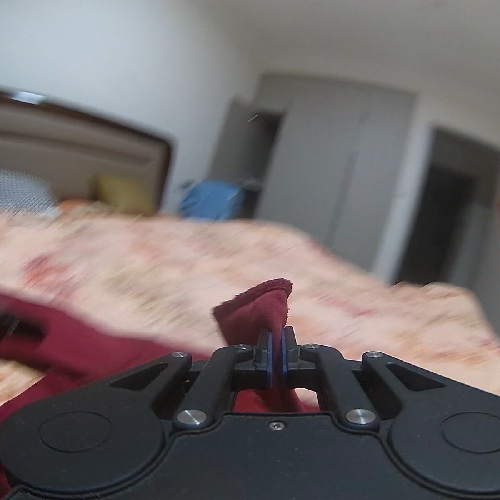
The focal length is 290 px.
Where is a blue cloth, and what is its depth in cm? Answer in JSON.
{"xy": [216, 200], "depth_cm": 258.0}
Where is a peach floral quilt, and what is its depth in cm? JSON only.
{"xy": [152, 278], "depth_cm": 56.9}
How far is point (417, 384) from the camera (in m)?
0.073
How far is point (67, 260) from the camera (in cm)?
49.5
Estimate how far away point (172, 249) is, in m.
0.841
